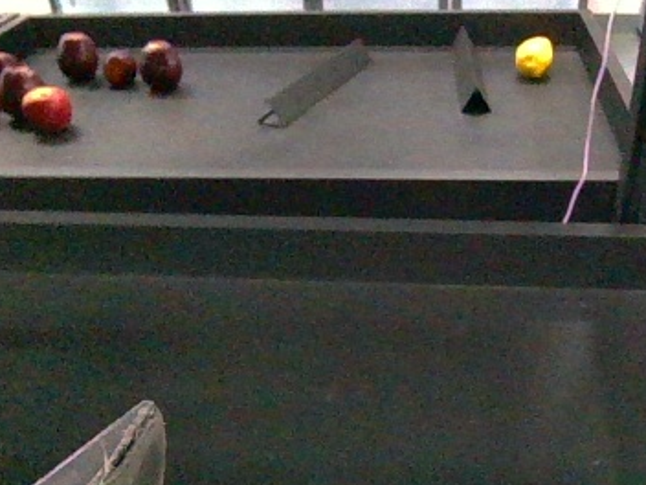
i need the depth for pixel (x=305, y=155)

About 110.3 centimetres.

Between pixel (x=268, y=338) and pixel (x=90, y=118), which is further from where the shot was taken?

Pixel (x=90, y=118).

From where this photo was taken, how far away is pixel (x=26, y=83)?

About 126.9 centimetres.

